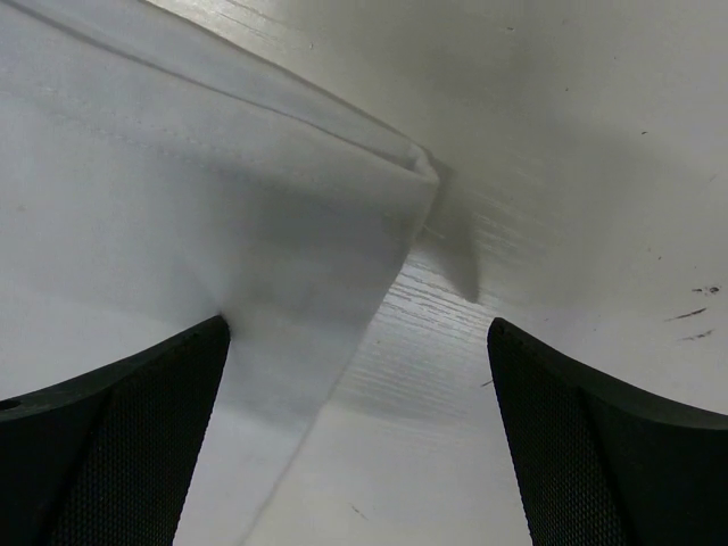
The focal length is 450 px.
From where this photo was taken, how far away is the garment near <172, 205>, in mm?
127 mm
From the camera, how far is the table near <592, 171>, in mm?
135 mm
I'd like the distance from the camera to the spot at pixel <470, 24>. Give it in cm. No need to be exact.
11 cm
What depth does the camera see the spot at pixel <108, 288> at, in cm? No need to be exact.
14 cm
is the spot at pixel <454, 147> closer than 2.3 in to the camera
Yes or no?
no
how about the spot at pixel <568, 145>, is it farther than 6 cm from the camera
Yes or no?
yes
